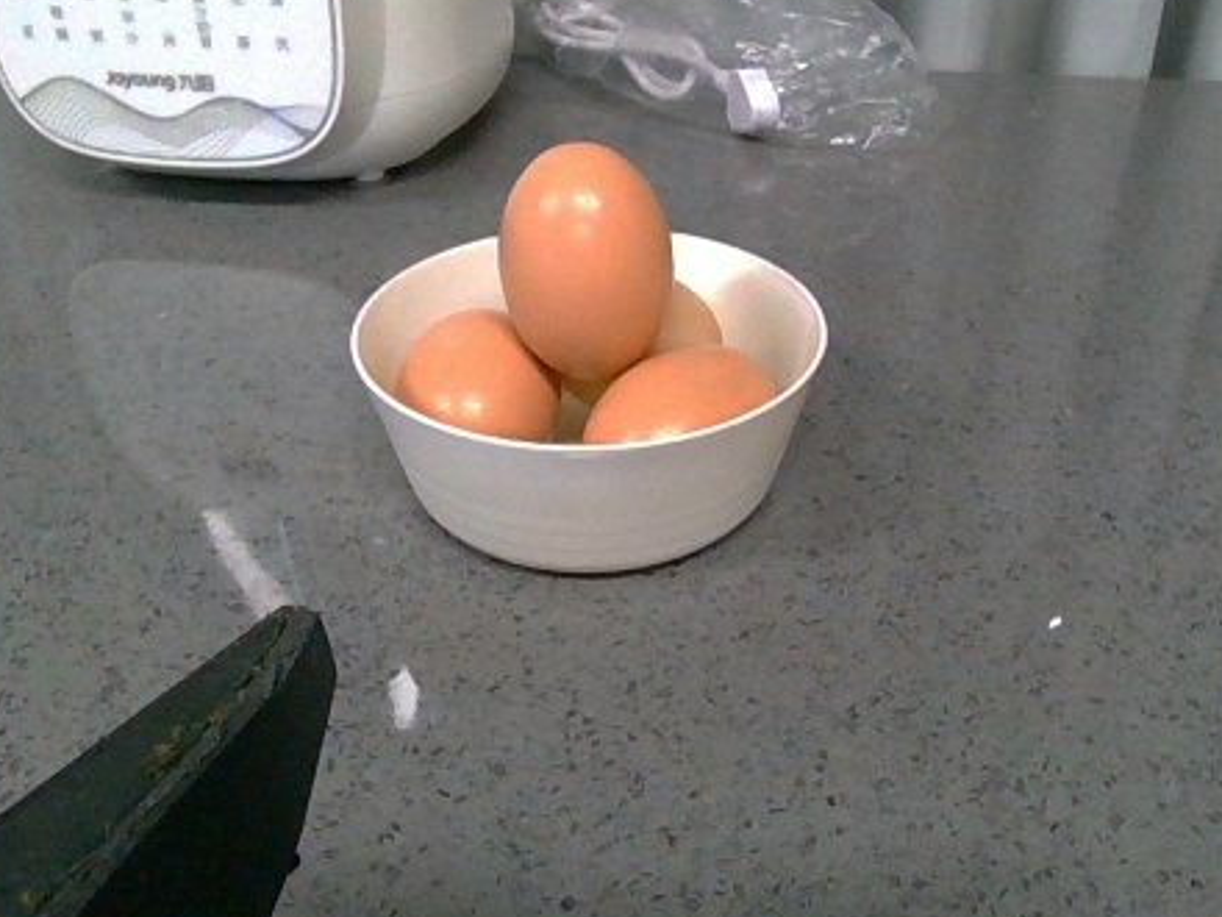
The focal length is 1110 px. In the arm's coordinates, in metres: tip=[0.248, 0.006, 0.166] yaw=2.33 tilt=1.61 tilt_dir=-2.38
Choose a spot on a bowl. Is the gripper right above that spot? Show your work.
Bowl: at (587, 496)
Going straight down, the gripper lands: below the image
Gap right in the image ≈ -0.029 m
Gap up in the image ≈ 0.124 m
Image right, in the arm's axes = (cos(yaw), sin(yaw)) = (cos(2.33), sin(2.33)) = (-0.688, 0.725)
Image up, in the arm's axes = (-sin(yaw), cos(yaw)) = (-0.725, -0.688)
Move = gap right × image right + gap up × image up = -0.029 × (-0.688, 0.725) + 0.124 × (-0.725, -0.688) = (-0.070, -0.106) m
New position = tip + move = (0.248, 0.006) + (-0.070, -0.106) = (0.178, -0.100) m
Distance to move = √((-0.070)² + (-0.106)²) = 0.127 m
Lined up (within 0.02 m)? 0.127 ≥ 0.02, so no
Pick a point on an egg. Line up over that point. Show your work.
Egg: at (587, 254)
Going straight down, the gripper lands: below the image
Gap right in the image ≈ -0.030 m
Gap up in the image ≈ 0.165 m
Image right, in the arm's axes = (cos(yaw), sin(yaw)) = (cos(2.33), sin(2.33)) = (-0.688, 0.725)
Image up, in the arm's axes = (-sin(yaw), cos(yaw)) = (-0.725, -0.688)
Move = gap right × image right + gap up × image up = -0.030 × (-0.688, 0.725) + 0.165 × (-0.725, -0.688) = (-0.099, -0.135) m
New position = tip + move = (0.248, 0.006) + (-0.099, -0.135) = (0.149, -0.129) m
Distance to move = √((-0.099)² + (-0.135)²) = 0.167 m
Already lined up (within 0.02 m)? 0.167 ≥ 0.02, so no
